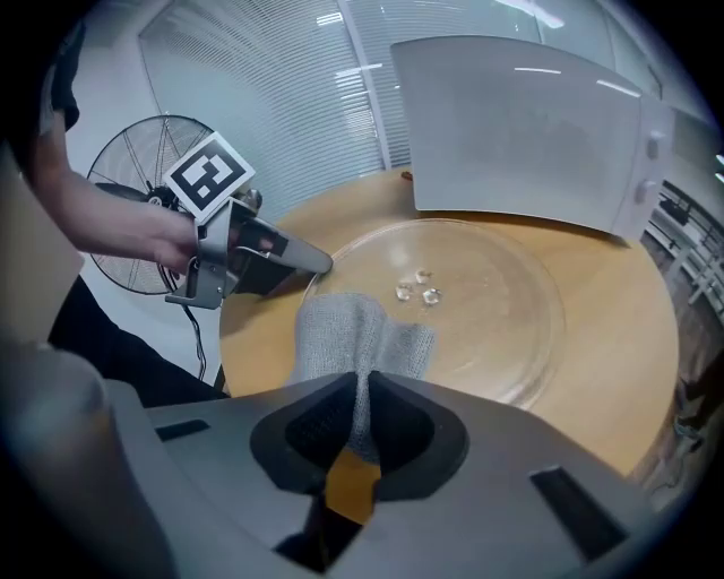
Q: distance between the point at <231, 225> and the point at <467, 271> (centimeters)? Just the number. 23.3
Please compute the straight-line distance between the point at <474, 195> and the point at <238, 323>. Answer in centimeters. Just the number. 38.0
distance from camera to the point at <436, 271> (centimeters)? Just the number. 17.1
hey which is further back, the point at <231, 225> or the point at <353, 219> point at <353, 219>
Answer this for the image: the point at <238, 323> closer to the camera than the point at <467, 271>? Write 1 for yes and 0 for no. 0
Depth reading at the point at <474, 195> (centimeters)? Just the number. 20.1
